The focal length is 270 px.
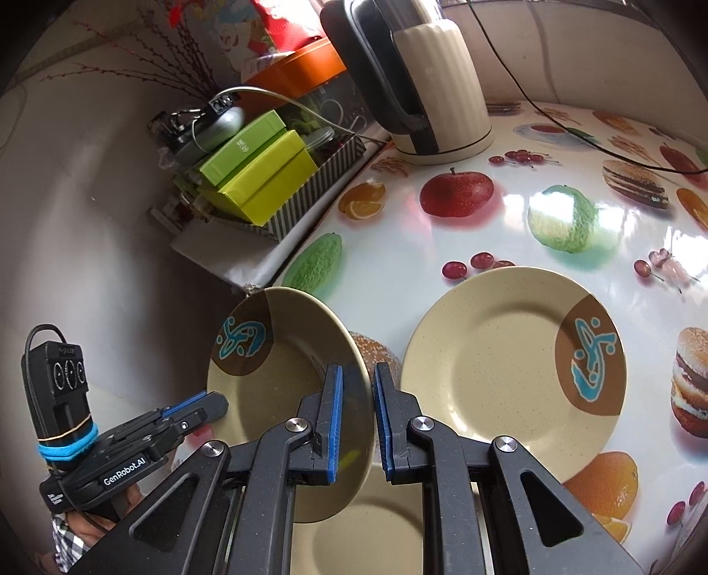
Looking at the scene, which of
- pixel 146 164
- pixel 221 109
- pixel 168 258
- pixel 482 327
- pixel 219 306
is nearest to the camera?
pixel 482 327

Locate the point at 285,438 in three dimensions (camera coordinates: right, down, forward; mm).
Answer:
(-20, 41, 72)

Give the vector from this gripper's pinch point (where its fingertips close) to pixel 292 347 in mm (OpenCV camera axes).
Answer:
(-38, -8, 31)

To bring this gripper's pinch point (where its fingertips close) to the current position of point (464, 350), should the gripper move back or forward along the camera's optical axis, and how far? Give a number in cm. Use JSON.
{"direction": "forward", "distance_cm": 3.8}

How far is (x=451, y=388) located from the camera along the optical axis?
0.519ft

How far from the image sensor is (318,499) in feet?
0.364

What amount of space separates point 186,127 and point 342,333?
45.8 centimetres

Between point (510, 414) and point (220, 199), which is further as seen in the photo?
point (220, 199)

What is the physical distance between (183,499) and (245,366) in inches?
5.34

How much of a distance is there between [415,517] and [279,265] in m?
0.337

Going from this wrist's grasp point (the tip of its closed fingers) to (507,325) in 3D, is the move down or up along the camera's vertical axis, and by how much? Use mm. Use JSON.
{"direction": "up", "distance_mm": 20}

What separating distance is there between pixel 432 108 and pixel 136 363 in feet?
3.839

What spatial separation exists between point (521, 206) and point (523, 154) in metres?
0.101

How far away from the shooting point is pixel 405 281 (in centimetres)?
23.0

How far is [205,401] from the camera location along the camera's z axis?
16.2 centimetres

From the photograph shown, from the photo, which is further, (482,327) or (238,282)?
(238,282)

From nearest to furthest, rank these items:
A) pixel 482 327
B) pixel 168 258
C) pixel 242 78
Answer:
pixel 482 327 → pixel 242 78 → pixel 168 258

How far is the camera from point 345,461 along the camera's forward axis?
0.113 meters

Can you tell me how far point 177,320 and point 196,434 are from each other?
0.804 m

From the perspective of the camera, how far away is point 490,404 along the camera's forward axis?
14.2 cm

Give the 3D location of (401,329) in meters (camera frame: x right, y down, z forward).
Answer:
(0.037, 0.022, 0.209)

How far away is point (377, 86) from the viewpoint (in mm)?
187

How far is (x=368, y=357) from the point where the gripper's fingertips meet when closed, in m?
0.082

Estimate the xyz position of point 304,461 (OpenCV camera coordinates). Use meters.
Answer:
(-0.014, 0.046, 0.067)

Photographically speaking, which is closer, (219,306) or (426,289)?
(426,289)

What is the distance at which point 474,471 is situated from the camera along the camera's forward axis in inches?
2.46

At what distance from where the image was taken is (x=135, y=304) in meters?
0.748
